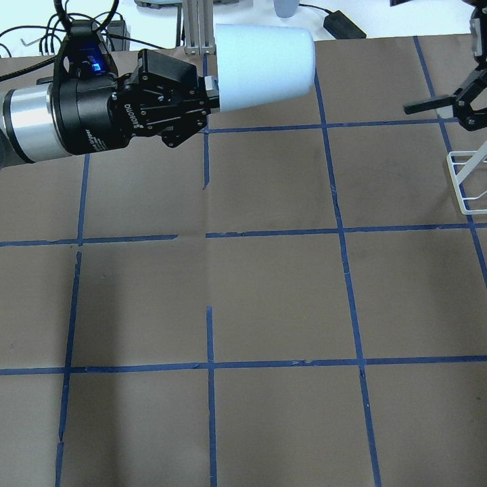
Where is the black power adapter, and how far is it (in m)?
(339, 26), 1.154 m
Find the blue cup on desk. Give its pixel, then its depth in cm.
(283, 8), 118.7 cm
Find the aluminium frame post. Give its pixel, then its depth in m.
(199, 26), 0.996 m
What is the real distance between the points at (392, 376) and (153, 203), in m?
0.520
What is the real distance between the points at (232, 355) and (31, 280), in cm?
38.9
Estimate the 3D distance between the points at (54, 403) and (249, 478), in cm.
33.2
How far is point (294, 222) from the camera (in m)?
0.886
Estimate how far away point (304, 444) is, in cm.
72.6
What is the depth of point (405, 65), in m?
1.026
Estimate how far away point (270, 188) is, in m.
0.916
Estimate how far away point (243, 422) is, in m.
0.744
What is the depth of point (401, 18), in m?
1.188
